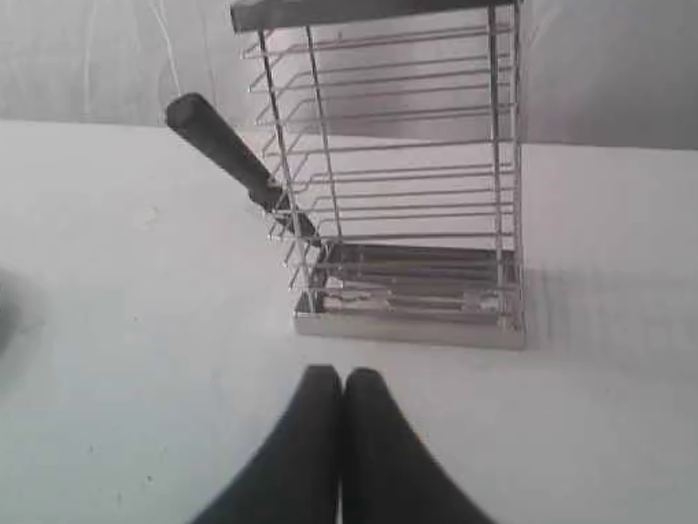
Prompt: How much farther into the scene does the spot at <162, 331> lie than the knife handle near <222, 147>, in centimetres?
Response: 9.3 centimetres

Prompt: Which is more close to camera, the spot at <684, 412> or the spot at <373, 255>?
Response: the spot at <684, 412>

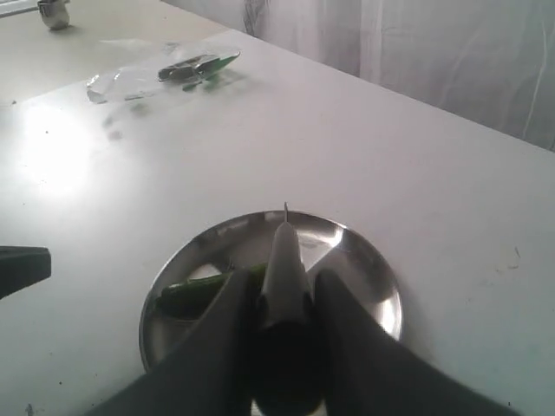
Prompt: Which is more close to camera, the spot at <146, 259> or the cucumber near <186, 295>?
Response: the cucumber near <186, 295>

